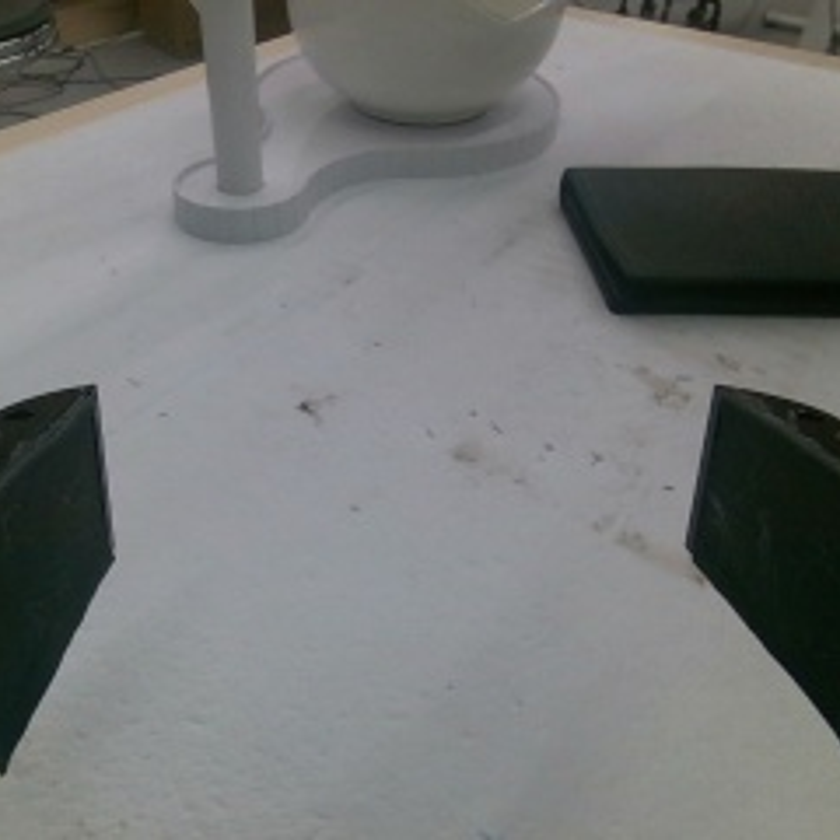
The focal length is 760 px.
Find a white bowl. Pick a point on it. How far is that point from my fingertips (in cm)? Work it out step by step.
Where the fingertips would meet: at (397, 470), depth ≈ 11.4 cm
White bowl: at (428, 61), depth ≈ 34.0 cm
Forward = object depth - fingertip depth = 34.0 - 11.4 = 22.6 cm
Right of the fingertips ≈ 3.3 cm
Down from the fingertips ≈ -16.9 cm
Straight-line distance = sqrt(forward^2 + right^2 + down^2) = sqrt(22.6^2 + 3.3^2 + (-16.9)^2) = 28.4 cm
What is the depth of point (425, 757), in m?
0.158
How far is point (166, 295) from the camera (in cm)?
28.7
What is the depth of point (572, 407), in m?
0.242
